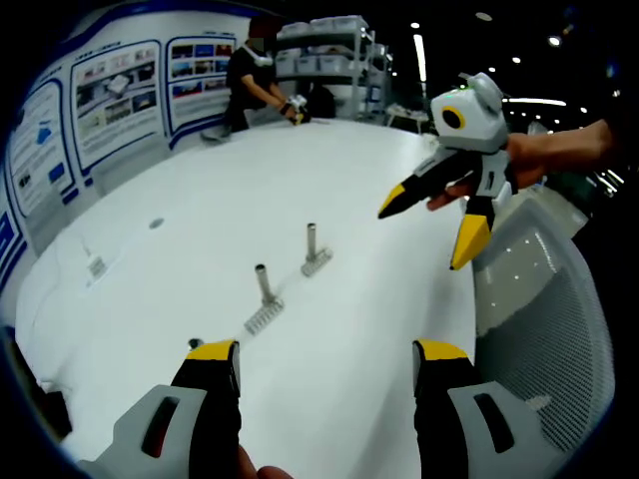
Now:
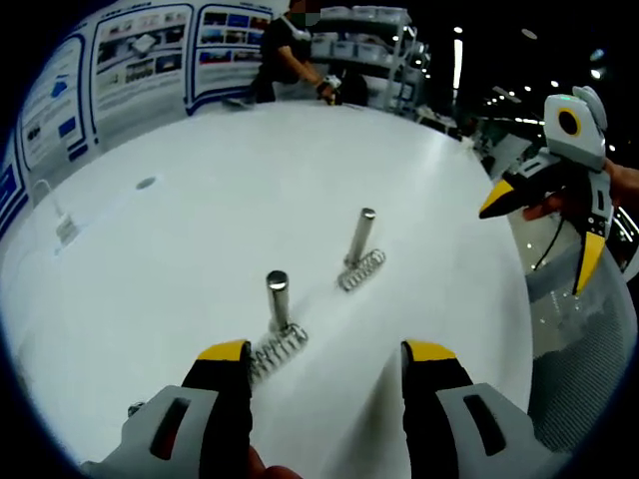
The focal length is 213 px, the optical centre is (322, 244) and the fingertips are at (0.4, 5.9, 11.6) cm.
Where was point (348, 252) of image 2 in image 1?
[307, 252]
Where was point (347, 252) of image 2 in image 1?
[306, 252]
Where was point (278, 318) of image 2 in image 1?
[265, 294]
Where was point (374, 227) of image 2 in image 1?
[317, 234]
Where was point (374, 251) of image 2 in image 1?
[325, 249]
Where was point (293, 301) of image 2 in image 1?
[274, 286]
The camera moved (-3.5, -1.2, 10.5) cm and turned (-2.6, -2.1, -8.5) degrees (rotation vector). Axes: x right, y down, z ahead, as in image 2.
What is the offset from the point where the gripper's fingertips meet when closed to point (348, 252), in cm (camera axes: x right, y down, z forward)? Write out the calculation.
In image 1: (307, 252)
Lens distortion: too large to triangulate
Estimated depth ≈ 18.8 cm
Right of the camera = (x - centre x) × depth / focal length = (348 - 322) × 18.8 / 213 = 2.3 cm
Down from the camera = (y - centre y) × depth / focal length = (252 - 244) × 18.8 / 213 = 0.7 cm
Offset = (right, down, depth) - fingertips = (2.3, 0.7, 18.8) - (0.4, 5.9, 11.6) = (1.9, -5.2, 7.2) cm
Between the fingers? no
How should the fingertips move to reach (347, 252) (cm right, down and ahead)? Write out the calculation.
In image 1: (306, 252)
Lens distortion: small
Without the rotation = (306, 252) rotated by (2.6, 2.1, 8.5) degrees = (314, 240)
Parallax in x = 314 - 347 = -33 px
Pixels from centre = 314 - 322 = -8 px
Depth = (focal length × move right - pixels from centre × move ahead) / parallax = (213 × (-3.5) - (-8) × 10.5) / (-33) = (-745.5 - (-84)) / (-33) = -661.5 / (-33) = 20.0 cm
Right of the camera = (x - centre x) × depth / focal length = (347 - 322) × 20.0 / 213 = 2.3 cm
Down from the camera = (y - centre y) × depth / focal length = (252 - 244) × 20.0 / 213 = 0.8 cm
Offset = (right, down, depth) - fingertips = (2.3, 0.8, 20.0) - (0.4, 5.9, 11.6) = (1.9, -5.1, 8.4) cm
Between the fingers? no
